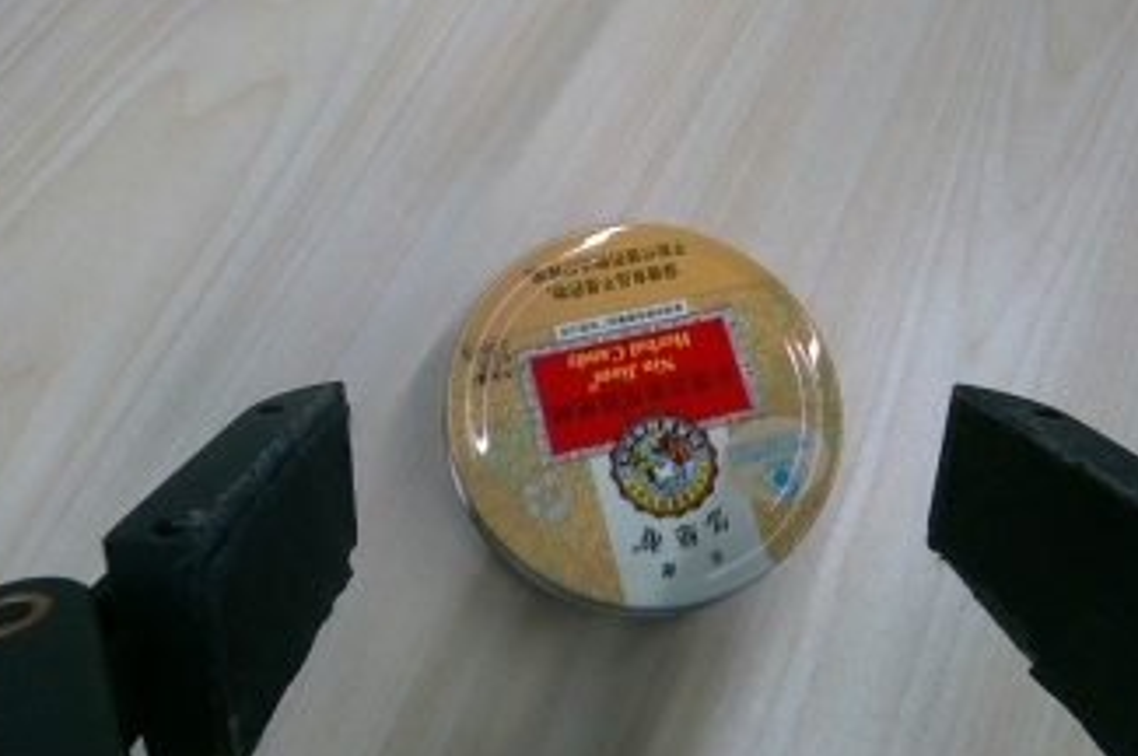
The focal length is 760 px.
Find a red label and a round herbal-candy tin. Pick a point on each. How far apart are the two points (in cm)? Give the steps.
Red label: at (667, 369), depth ≈ 13.6 cm
Round herbal-candy tin: at (642, 407), depth ≈ 13.3 cm
Offset across the image ≈ 0.8 cm
Depth offset = 13.6 − 13.3 = 0.3 cm
Straight-line distance = √(offset across the image² + depth offset²) = √(0.8² + 0.3²) = 0.9 cm
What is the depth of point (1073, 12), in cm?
20.2
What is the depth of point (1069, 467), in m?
0.075
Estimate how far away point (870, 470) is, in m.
0.159
